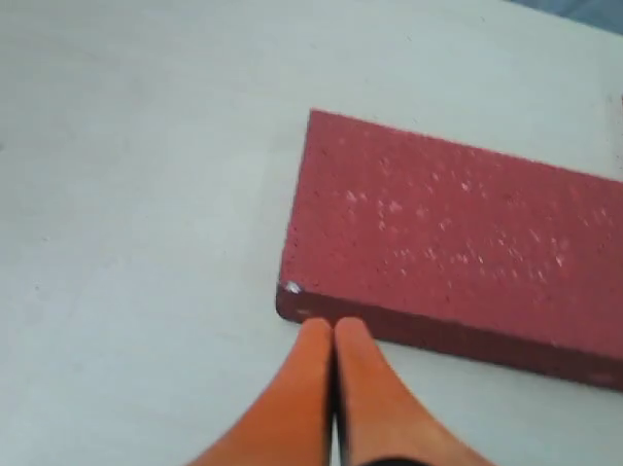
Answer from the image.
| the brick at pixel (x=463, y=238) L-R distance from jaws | right: 8 centimetres |
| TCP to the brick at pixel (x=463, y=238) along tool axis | 17 centimetres |
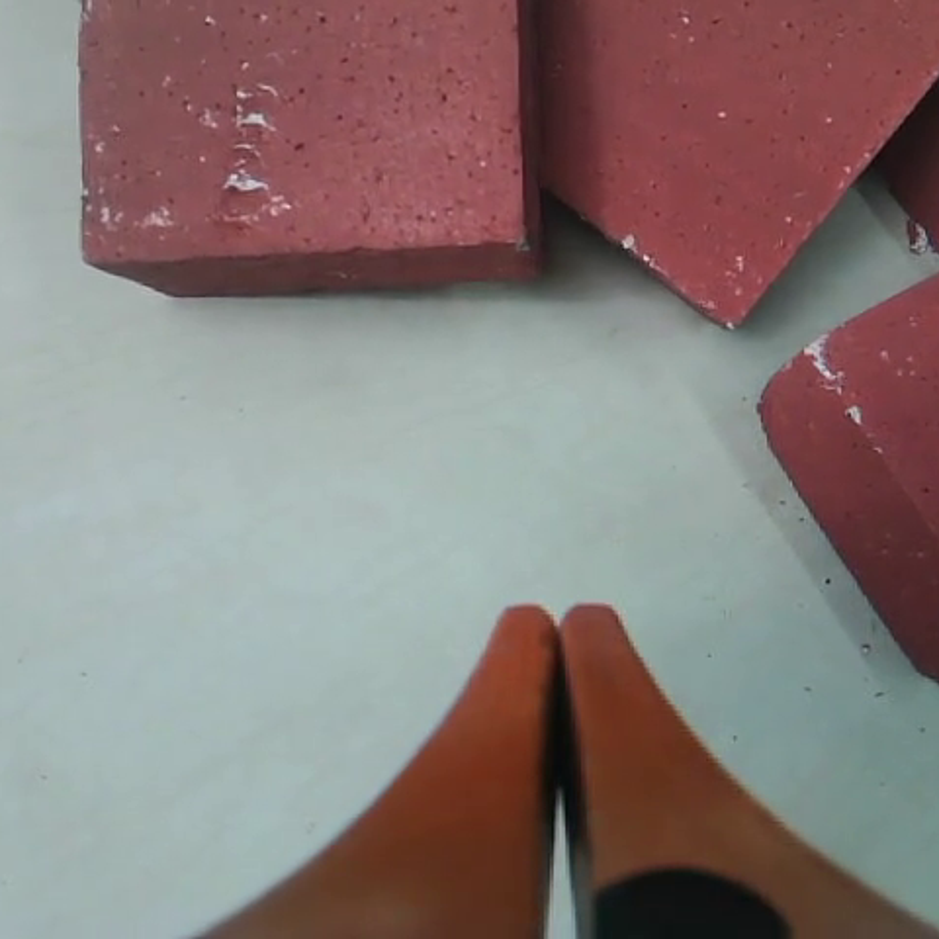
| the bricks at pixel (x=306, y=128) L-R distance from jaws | left: 7 centimetres |
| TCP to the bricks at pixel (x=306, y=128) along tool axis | 17 centimetres |
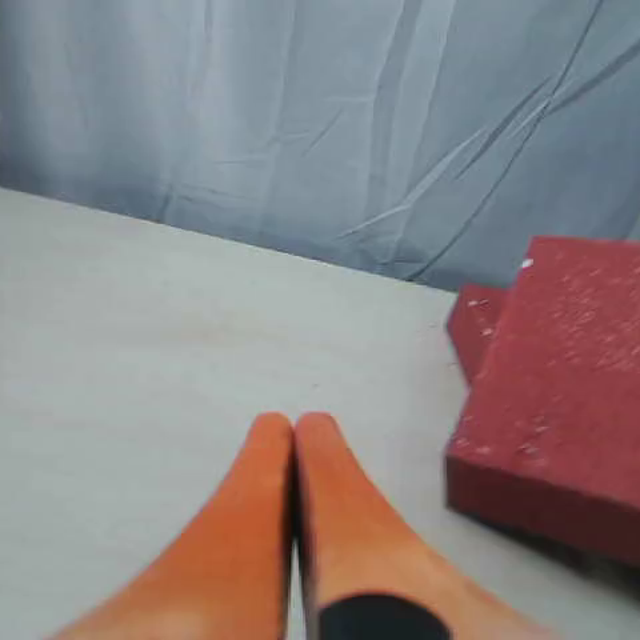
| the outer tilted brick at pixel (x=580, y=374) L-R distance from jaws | right: 18 centimetres |
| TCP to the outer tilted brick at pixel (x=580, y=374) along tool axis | 27 centimetres |
